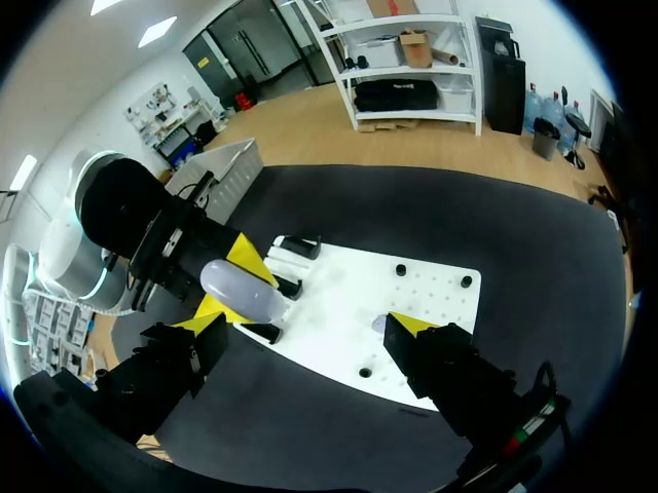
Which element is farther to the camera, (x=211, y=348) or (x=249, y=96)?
(x=249, y=96)

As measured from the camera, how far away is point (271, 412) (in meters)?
0.202

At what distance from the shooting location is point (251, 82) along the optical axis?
319.6 cm

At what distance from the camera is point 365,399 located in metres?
0.180

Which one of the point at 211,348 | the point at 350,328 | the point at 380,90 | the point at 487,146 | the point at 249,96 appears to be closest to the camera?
the point at 211,348

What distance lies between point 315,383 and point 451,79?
6.840 ft

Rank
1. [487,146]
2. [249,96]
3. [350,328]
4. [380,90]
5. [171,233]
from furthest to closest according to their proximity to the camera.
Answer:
[249,96], [380,90], [487,146], [350,328], [171,233]

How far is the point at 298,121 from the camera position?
237.2 cm

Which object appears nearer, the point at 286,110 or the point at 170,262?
the point at 170,262

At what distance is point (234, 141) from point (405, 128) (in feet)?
8.096

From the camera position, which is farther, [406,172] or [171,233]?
[406,172]

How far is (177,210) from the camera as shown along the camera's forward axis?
0.492ft

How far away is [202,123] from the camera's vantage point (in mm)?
3322

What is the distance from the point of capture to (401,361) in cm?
8.1

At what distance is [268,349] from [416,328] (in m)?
0.227

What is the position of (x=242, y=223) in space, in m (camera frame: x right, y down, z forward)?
(-0.146, -0.033, 0.419)

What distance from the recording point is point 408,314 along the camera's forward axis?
20.9 centimetres

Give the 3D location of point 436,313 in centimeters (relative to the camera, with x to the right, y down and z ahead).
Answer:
(12.9, 7.9, 19.6)

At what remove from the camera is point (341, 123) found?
1968mm

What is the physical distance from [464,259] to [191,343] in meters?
0.273

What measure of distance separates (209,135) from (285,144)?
2.340m

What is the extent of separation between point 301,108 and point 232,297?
313.0cm

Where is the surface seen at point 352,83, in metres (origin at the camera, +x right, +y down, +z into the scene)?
(0.351, -1.482, 1.654)
